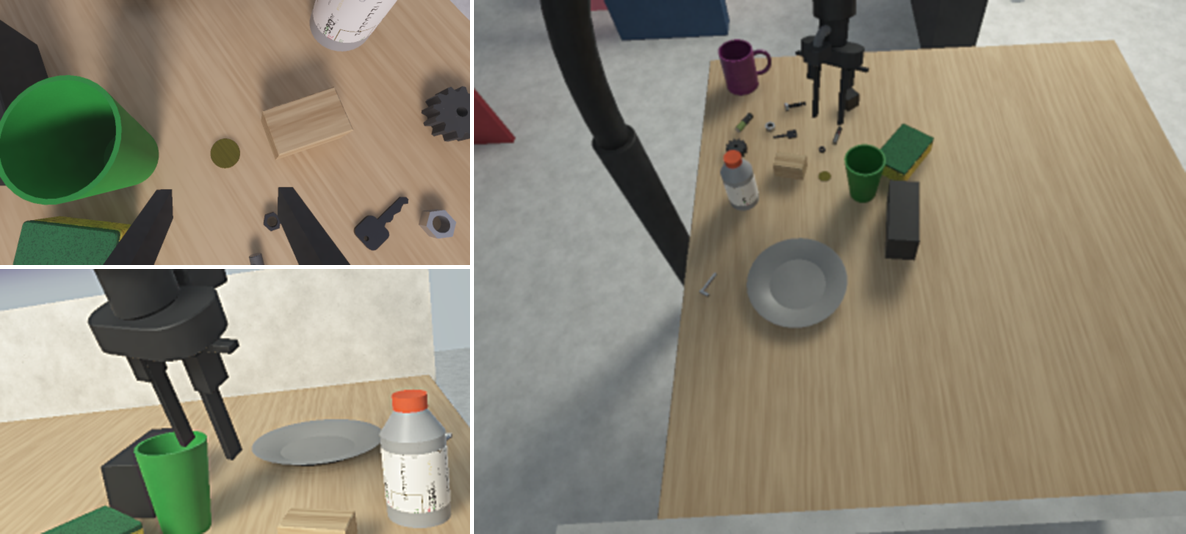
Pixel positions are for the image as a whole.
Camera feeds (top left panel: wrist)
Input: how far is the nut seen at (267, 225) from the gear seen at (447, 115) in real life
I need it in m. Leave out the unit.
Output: 0.167
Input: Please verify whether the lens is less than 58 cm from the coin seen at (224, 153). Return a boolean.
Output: true
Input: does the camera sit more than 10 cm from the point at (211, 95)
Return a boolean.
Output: true
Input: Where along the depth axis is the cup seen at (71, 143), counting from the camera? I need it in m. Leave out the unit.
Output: 0.200
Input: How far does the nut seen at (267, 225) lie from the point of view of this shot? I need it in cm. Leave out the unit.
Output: 21.3
